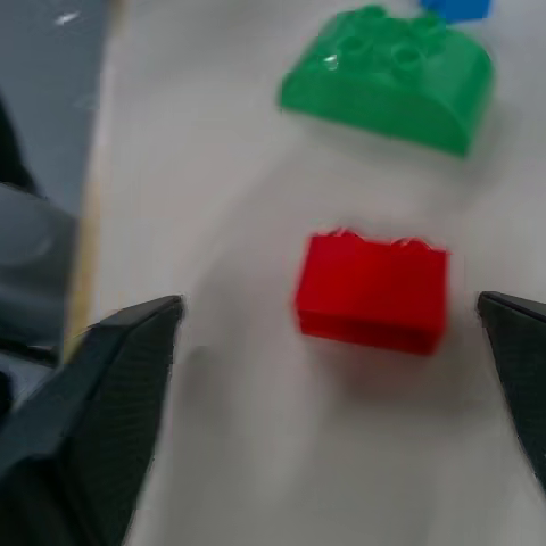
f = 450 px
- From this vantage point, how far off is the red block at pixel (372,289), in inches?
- roughly 3.7 inches
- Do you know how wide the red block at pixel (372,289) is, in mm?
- roughly 31 millimeters
